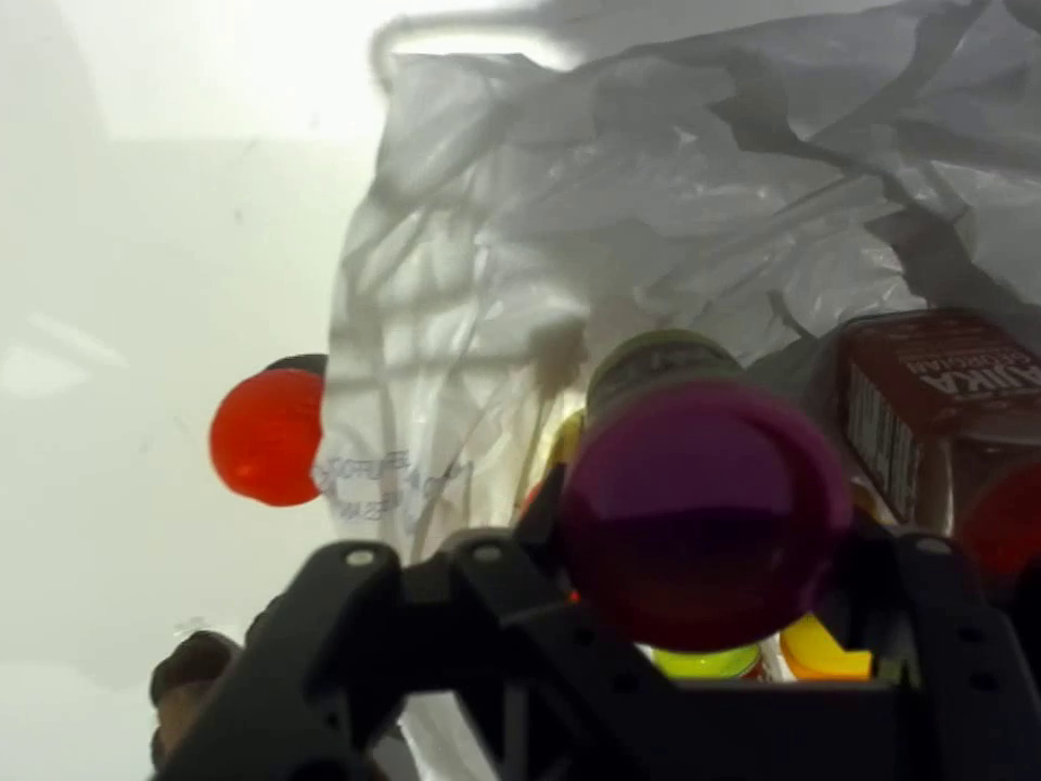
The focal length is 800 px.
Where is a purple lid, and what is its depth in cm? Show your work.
Position in the image: (703, 510)
Edge pixels: (578, 445), (826, 566)
Span in pixels = √((826 - 578)² + (566 - 445)²) = 276 px
True span ≈ 4.9 cm
Depth = focal length × true span / span in pixels = 800 × 4.9 / 276 = 14.2 cm
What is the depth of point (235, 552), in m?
0.31
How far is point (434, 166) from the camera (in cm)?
22.1
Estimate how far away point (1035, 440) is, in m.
0.17
